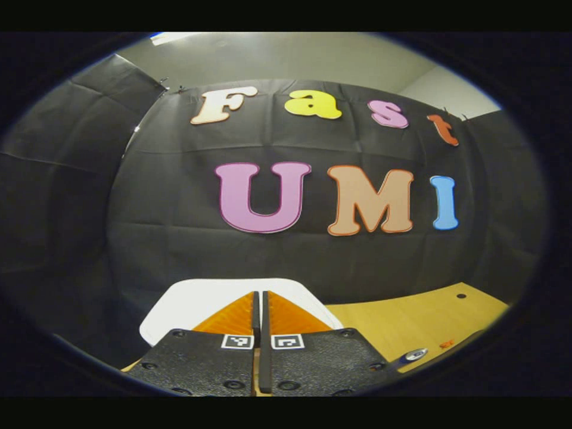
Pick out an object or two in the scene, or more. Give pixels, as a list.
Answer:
- pop can [414,356]

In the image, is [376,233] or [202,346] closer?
[202,346]

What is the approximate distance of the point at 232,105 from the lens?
0.637m

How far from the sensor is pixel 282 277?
0.634 m

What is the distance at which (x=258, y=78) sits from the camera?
26.52 inches

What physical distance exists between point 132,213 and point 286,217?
23.69 inches

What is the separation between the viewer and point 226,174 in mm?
612

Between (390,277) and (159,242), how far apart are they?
91.1 centimetres

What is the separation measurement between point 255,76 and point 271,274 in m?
1.013

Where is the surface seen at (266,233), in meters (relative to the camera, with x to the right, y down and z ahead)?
(-0.066, 0.072, 0.623)

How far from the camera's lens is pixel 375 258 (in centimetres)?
62.5

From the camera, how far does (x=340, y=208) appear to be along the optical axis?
0.608 meters

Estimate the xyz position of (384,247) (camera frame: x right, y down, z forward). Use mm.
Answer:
(369, 136, 620)

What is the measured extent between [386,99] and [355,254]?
81.4 cm

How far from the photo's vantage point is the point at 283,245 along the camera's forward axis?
626 mm

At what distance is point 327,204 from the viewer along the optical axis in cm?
61.0
